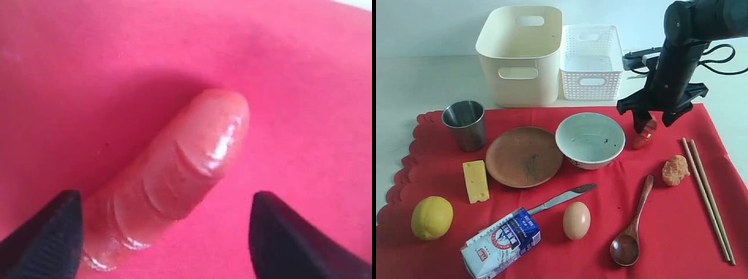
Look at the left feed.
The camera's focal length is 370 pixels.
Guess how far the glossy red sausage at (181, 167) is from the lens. 4.7 inches.
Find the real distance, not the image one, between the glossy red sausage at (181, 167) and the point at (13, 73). 2.7 inches.
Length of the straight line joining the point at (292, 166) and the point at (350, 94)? 1.3 inches.
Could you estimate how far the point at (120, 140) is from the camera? 5.4 inches.
